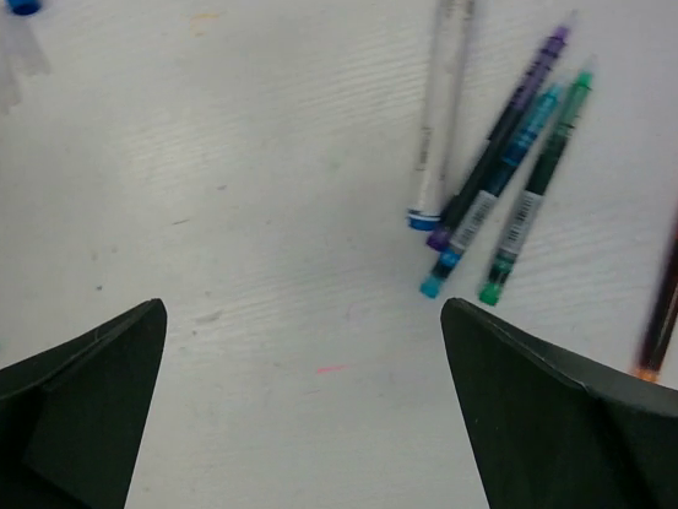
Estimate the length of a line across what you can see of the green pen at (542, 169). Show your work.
Actual size ≈ 12.3 cm
Opposite edges: (485, 302), (592, 56)
Size in the image = √((592 − 485)² + (302 − 56)²) = 268 px
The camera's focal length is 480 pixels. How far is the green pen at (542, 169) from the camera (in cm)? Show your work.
Depth = focal length × actual size / size in the image = 480 × 12.3 / 268 = 22.0 cm
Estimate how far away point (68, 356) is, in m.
0.097
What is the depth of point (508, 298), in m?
0.242
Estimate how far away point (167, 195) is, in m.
0.273
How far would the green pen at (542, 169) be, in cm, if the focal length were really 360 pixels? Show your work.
Depth = focal length × actual size / size in the image = 360 × 12.3 / 268 = 16.5 cm
